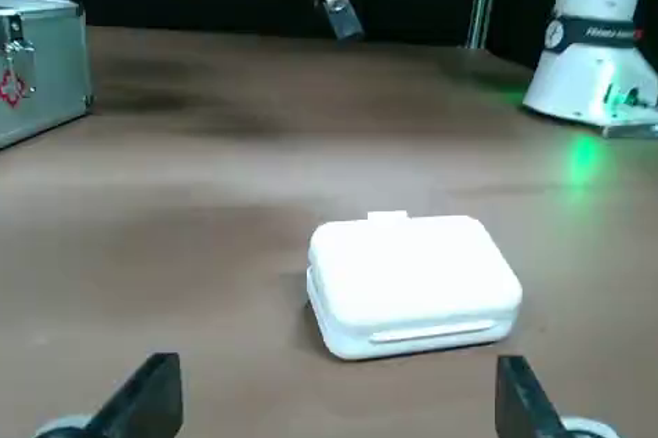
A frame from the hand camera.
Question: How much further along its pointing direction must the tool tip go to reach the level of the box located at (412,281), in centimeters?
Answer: about 12.2 cm

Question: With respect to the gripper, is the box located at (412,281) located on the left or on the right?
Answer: right

